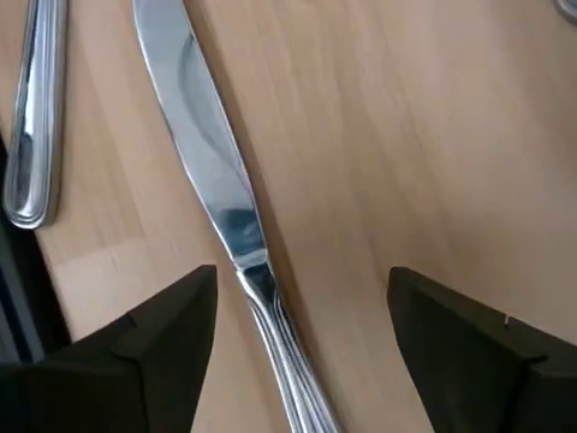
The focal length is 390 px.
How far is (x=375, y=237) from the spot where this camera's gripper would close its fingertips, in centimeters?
2.5

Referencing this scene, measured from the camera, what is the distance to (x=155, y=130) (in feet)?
0.428

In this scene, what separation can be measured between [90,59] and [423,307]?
0.133 meters

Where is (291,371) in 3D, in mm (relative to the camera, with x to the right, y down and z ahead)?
(1, 50, 126)

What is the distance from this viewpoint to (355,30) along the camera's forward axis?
0.371 feet

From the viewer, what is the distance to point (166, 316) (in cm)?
6.9

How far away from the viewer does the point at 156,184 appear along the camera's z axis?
13.2 centimetres

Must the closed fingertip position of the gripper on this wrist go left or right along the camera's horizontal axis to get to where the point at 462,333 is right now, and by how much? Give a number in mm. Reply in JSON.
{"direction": "right", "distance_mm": 26}

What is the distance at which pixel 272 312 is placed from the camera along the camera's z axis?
0.125 m

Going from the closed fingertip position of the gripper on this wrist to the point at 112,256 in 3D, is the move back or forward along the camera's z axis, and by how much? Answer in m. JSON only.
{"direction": "forward", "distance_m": 0.030}

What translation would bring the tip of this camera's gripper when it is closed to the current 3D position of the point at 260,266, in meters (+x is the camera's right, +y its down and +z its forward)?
(-0.014, -0.003, 0.014)

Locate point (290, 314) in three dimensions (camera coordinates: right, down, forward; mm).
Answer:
(0, 32, 126)

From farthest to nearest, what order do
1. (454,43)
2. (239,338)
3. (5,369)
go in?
(239,338) → (454,43) → (5,369)

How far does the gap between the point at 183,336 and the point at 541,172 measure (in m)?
0.100

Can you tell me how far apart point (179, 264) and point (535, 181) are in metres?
0.111

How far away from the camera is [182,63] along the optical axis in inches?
4.88

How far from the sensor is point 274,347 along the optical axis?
0.415 ft

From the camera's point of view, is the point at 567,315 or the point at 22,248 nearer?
the point at 567,315

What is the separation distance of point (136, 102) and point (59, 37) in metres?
0.037

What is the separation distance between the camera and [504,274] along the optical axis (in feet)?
0.364

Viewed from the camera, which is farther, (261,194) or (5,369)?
(261,194)

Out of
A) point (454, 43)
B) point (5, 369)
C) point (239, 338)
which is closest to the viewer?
point (5, 369)

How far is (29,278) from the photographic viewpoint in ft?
0.484

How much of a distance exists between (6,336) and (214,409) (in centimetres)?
9.0

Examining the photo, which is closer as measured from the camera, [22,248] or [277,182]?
[277,182]

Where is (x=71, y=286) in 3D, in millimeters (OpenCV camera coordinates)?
(-84, 27, 145)

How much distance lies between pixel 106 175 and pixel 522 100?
0.434 ft
